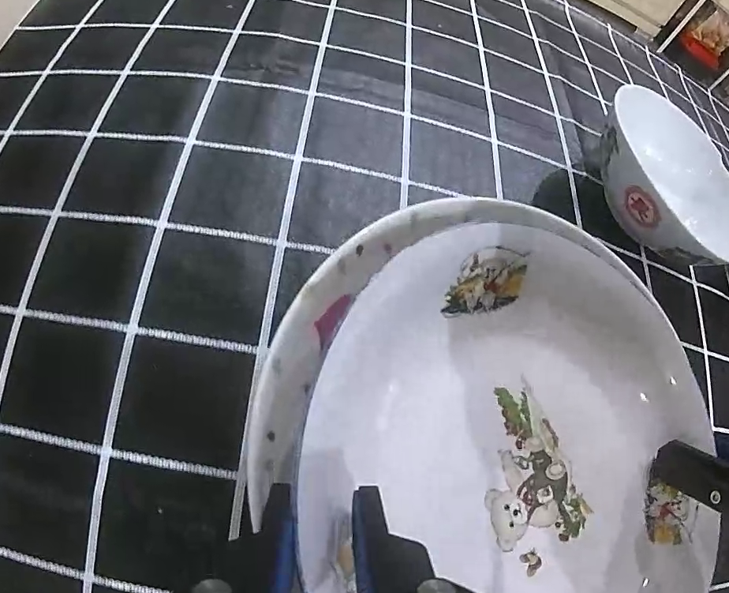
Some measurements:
Prompt: how far away is point x=719, y=197 from the camera in this shot
Measure in inches. Answer in a sentence.
Response: I'd estimate 9.5 inches.

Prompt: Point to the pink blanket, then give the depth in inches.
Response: I can't see the pink blanket here.

Prompt: Can you tell if point x=613, y=402 is more than 9 inches away from the camera?
Response: No.

Prompt: Locate the table with one point.
Response: x=173, y=174

Prompt: Where in the image can you see the bear plate?
Response: x=504, y=443

